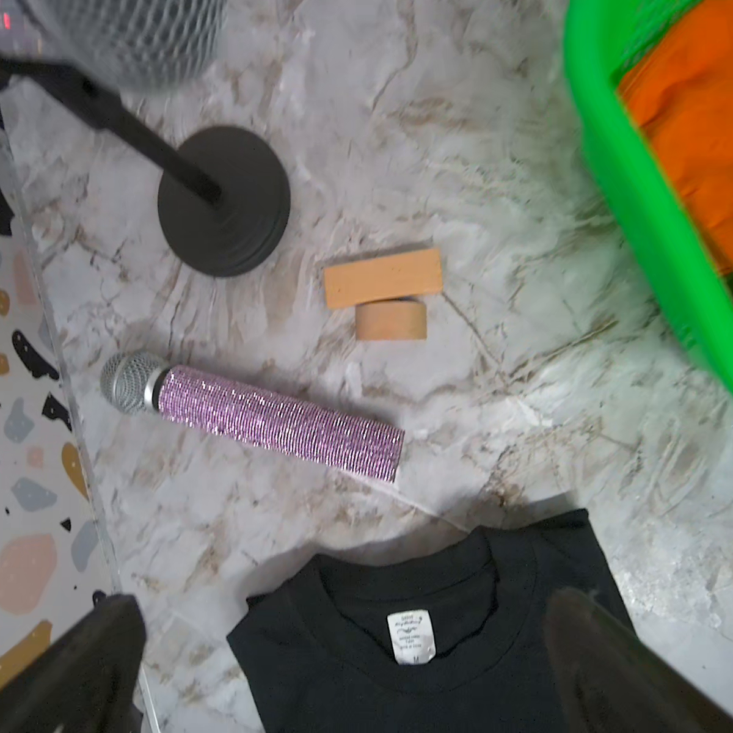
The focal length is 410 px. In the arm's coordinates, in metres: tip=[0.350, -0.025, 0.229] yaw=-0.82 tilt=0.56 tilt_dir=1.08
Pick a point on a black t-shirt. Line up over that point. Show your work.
Black t-shirt: at (312, 639)
Going straight down, the gripper lands at: (405, 465)
Gap right in the picture: about -0.067 m
Gap up in the picture: about -0.114 m
Picture right, in the arm's axes = (cos(yaw), sin(yaw)) = (cos(-0.82), sin(-0.82)) = (0.682, -0.731)
Picture up, in the arm's axes = (-sin(yaw), cos(yaw)) = (0.731, 0.682)
Move = gap right * picture right + gap up * picture up = -0.067 * (0.682, -0.731) + (-0.114) * (0.731, 0.682) = (-0.129, -0.029) m
New position = tip + move = (0.350, -0.025) + (-0.129, -0.029) = (0.221, -0.054) m
Length of the move = sqrt((-0.129)^2 + (-0.029)^2) = 0.132 m
Already lined up (within 0.02 m)? 0.132 >= 0.02, so no
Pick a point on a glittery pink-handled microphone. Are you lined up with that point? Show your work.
Glittery pink-handled microphone: at (263, 418)
Going straight down, the gripper lands at: (405, 465)
Gap right in the picture: about -0.097 m
Gap up in the picture: about 0.033 m
Picture right, in the arm's axes = (cos(yaw), sin(yaw)) = (cos(-0.82), sin(-0.82)) = (0.682, -0.731)
Picture up, in the arm's axes = (-sin(yaw), cos(yaw)) = (0.731, 0.682)
Move = gap right * picture right + gap up * picture up = -0.097 * (0.682, -0.731) + 0.033 * (0.731, 0.682) = (-0.042, 0.093) m
New position = tip + move = (0.350, -0.025) + (-0.042, 0.093) = (0.308, 0.068) m
Length of the move = sqrt((-0.042)^2 + 0.093^2) = 0.102 m
Lined up (within 0.02 m)? 0.102 >= 0.02, so no
